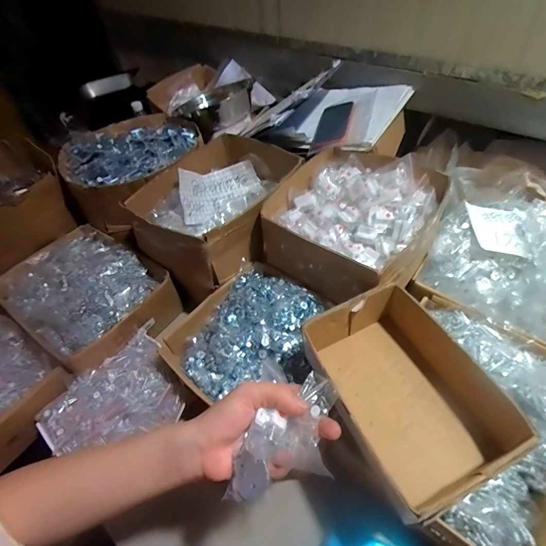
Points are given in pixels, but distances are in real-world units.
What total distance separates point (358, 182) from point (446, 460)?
50.8 centimetres

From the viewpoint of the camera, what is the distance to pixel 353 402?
49.3 centimetres

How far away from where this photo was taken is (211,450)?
1.039ft

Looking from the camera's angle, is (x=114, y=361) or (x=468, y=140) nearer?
(x=114, y=361)

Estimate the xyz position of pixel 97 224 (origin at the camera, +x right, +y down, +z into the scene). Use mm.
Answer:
(-419, -115, 805)

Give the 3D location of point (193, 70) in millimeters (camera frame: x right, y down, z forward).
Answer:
(-260, -666, 1109)

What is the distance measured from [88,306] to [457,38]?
3.032ft

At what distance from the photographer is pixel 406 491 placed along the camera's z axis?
0.407m

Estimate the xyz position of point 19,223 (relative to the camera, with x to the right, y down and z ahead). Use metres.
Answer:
(-0.583, -0.114, 0.774)

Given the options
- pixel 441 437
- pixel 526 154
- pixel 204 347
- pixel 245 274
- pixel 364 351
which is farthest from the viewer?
pixel 526 154

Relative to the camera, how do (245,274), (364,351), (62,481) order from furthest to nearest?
(245,274) > (364,351) > (62,481)

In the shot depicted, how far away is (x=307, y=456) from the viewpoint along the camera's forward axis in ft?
1.081

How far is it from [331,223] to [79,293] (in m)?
0.535

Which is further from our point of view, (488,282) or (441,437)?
(488,282)

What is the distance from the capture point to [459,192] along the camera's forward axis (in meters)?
0.828

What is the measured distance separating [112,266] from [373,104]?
683mm

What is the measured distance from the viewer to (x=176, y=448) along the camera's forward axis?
320 millimetres

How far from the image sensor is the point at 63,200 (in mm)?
775

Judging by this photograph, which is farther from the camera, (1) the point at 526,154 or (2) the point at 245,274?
(1) the point at 526,154

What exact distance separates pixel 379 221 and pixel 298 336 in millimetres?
264

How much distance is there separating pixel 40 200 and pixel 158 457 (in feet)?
2.293

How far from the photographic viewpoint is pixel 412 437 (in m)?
0.445

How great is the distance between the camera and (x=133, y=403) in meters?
0.578
